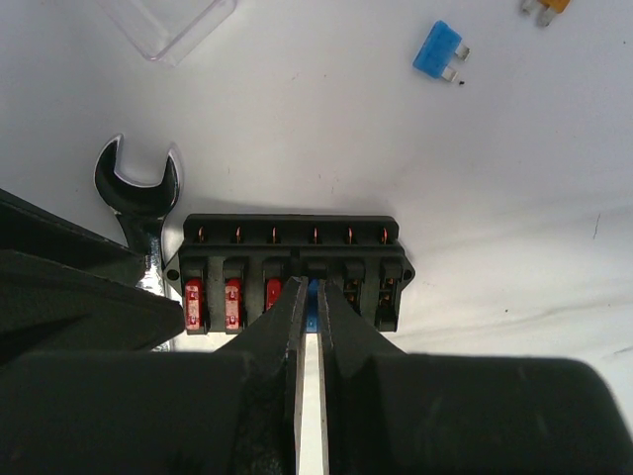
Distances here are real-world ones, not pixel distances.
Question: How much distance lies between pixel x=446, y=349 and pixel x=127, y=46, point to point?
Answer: About 20.5 cm apart.

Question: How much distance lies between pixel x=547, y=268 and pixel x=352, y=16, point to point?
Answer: About 15.3 cm apart.

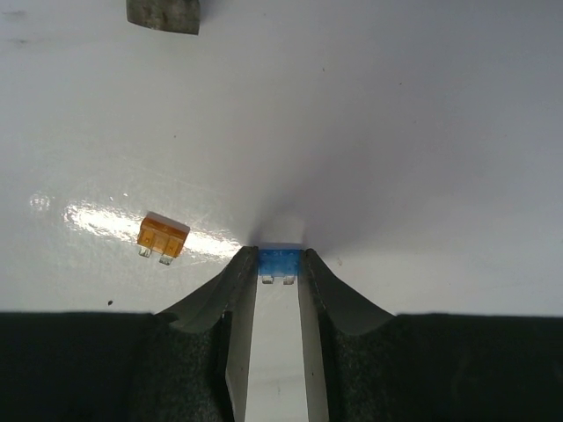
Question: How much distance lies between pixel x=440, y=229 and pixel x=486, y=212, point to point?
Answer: About 1.9 cm apart.

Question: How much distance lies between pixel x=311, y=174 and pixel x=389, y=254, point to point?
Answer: About 5.2 cm apart.

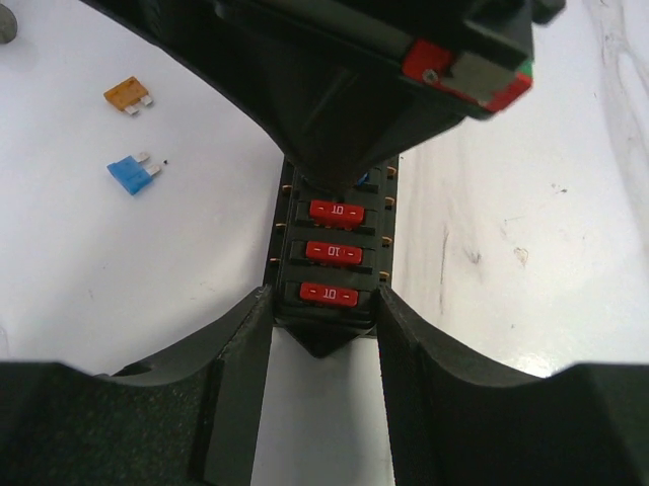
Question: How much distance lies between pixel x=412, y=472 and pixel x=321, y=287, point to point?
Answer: About 6.4 cm apart.

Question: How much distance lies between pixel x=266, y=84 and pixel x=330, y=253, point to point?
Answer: About 6.1 cm apart.

